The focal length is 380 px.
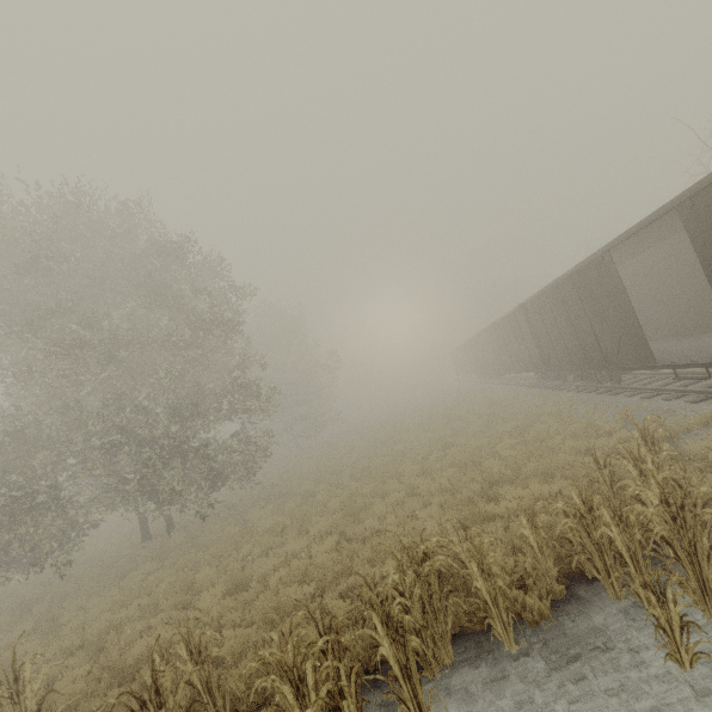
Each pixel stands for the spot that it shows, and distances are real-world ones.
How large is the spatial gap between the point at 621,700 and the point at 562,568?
2.41 metres

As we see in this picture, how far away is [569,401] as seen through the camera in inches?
620

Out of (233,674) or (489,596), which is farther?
(233,674)

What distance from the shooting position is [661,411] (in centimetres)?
1066

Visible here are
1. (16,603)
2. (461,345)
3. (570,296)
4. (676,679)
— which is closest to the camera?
(676,679)

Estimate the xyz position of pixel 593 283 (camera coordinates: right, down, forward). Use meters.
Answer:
(7.47, -2.25, 12.04)

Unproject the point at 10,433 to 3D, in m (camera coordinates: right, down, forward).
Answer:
(-13.74, 3.09, 15.22)

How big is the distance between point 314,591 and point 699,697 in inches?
237

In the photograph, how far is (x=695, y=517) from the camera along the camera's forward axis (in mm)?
4351

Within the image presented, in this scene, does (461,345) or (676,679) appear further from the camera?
(461,345)

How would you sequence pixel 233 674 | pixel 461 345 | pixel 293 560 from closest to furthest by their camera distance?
1. pixel 233 674
2. pixel 293 560
3. pixel 461 345

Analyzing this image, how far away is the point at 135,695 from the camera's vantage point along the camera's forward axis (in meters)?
4.23

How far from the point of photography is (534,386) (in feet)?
79.4

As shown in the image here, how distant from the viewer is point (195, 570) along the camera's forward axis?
12.0 meters

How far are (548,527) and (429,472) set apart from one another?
6.88 metres

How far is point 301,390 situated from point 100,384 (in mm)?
24769

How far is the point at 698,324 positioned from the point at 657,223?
4218mm

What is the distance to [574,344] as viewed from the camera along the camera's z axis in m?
14.9

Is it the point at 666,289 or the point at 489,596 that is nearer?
the point at 489,596

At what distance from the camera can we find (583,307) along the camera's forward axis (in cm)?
1314

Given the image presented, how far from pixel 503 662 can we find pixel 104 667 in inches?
303

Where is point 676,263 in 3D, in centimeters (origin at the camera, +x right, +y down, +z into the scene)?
(1088, -311, 1296)

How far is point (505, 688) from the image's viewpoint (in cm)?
453
